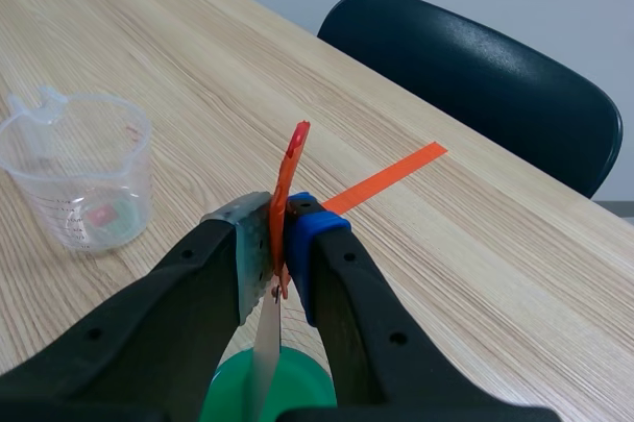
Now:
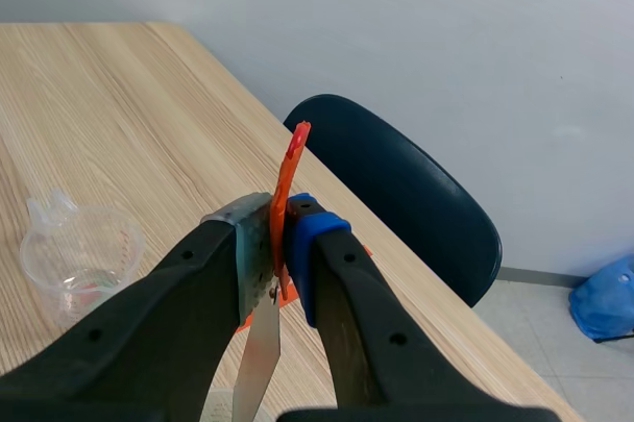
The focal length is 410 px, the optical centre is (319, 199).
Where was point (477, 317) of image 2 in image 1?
[601, 208]
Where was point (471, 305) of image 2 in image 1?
[590, 195]
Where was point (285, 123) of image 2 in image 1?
[319, 35]
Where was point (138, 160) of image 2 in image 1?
[154, 83]
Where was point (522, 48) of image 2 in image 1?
out of view
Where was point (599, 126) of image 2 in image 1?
out of view
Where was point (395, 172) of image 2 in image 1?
[459, 60]
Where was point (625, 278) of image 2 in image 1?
out of view
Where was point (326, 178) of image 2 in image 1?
[376, 81]
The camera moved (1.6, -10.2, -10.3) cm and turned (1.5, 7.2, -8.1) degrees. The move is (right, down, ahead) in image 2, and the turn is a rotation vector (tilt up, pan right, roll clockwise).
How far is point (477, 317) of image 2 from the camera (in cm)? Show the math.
Same point in image 1: (601, 208)
Lens distortion: small
With the camera's turn undone = (601, 208) rotated by (-1.5, -7.2, 8.1) degrees = (527, 251)
Shift in y = 251 − 317 = -66 px
Pixels from centre = 251 − 199 = 52 px
Depth = (focal length × move down − pixels from centre × move ahead) / shift = (410 × (-10.2) − 52 × (-10.3)) / (-66) = (-4182 − (-535.6)) / (-66) = -3646.4 / (-66) = 55.2 cm
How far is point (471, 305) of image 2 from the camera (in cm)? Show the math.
Same point in image 1: (590, 195)
Lens distortion: small
With the camera's turn undone = (590, 195) rotated by (-1.5, -7.2, 8.1) degrees = (519, 238)
Shift in y = 238 − 305 = -67 px
Pixels from centre = 238 − 199 = 39 px
Depth = (focal length × move down − pixels from centre × move ahead) / shift = (410 × (-10.2) − 39 × (-10.3)) / (-67) = (-4182 − (-401.7)) / (-67) = -3780.3 / (-67) = 56.4 cm
